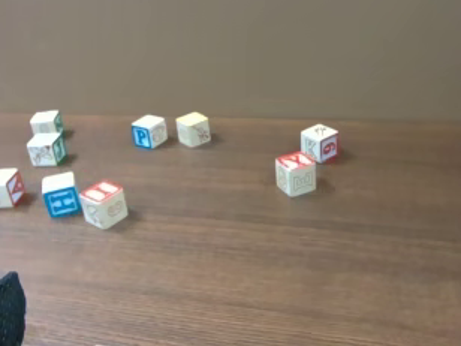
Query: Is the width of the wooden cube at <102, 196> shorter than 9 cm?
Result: Yes
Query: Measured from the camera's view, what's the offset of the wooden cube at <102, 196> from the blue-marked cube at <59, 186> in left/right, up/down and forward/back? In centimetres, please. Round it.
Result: 5 cm to the right; 1 cm down; 2 cm back
